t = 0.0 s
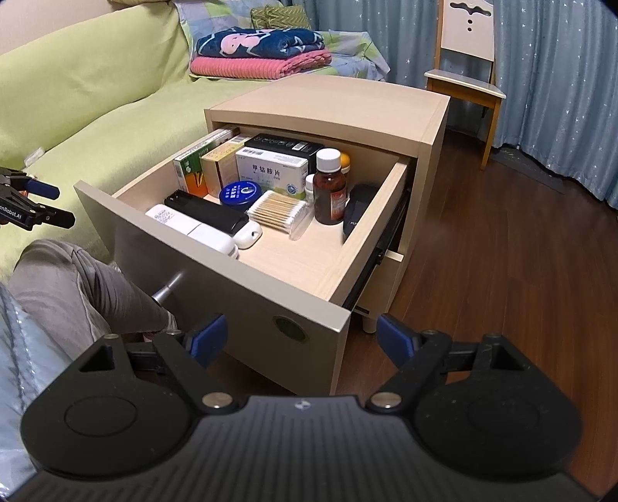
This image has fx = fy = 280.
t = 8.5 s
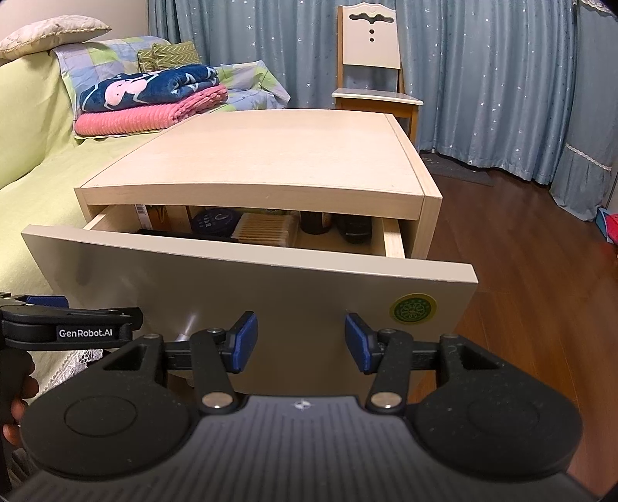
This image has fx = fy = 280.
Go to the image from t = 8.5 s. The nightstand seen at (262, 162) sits 265 mm from the camera.
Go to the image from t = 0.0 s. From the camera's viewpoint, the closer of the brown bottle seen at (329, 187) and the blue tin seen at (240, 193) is the brown bottle.
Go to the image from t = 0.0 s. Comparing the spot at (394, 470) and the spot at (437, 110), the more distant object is the spot at (437, 110).
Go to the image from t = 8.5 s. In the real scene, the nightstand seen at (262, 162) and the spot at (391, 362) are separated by 231 mm, point to point.
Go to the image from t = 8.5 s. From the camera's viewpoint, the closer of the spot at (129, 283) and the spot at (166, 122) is the spot at (129, 283).
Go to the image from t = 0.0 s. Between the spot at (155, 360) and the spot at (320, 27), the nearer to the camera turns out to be the spot at (155, 360).
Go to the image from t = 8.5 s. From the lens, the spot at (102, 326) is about 130 mm away.
